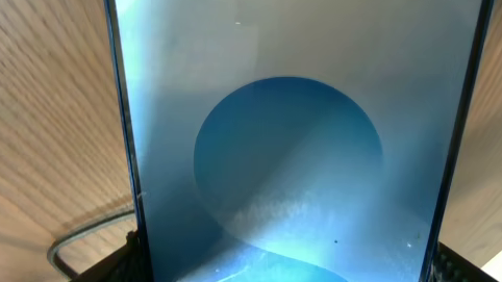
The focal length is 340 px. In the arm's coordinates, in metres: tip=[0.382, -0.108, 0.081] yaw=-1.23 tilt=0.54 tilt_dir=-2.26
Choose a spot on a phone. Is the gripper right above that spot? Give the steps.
Phone: pixel (297, 57)
Spot straight below the gripper: (283, 262)
Offset right in the picture ≈ 0.010 m
Offset up in the picture ≈ 0.052 m
Picture right, in the arm's axes = (cos(yaw), sin(yaw)) = (cos(-1.23), sin(-1.23)) = (0.334, -0.942)
Picture up, in the arm's axes = (-sin(yaw), cos(yaw)) = (0.942, 0.334)
Move = offset right * picture right + offset up * picture up = 0.010 * (0.334, -0.942) + 0.052 * (0.942, 0.334) = (0.052, 0.008) m
Target = tip + move = (0.382, -0.108) + (0.052, 0.008) = (0.434, -0.100) m
Distance to move = sqrt(0.052^2 + 0.008^2) = 0.053 m
Lined up (within 0.02 m)? 0.053 >= 0.02, so no
